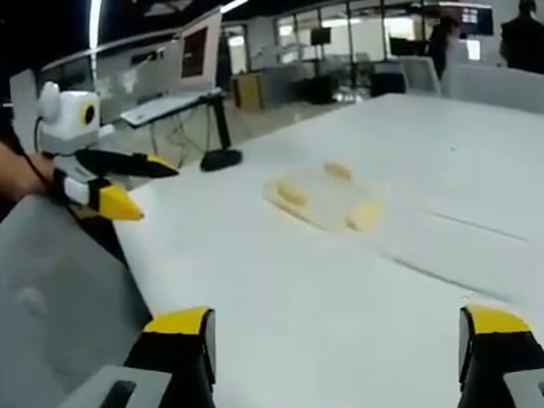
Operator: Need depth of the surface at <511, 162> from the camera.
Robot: About 398 mm.
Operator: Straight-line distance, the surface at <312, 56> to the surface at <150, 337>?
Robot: About 5700 mm.
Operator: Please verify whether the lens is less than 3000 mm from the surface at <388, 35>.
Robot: No.
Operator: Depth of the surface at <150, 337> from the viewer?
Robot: About 89 mm.
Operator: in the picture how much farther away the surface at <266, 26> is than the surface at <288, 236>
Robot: About 4648 mm.
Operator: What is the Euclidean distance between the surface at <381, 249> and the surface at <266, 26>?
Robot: About 5977 mm.
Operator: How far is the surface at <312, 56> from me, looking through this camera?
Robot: About 4942 mm.
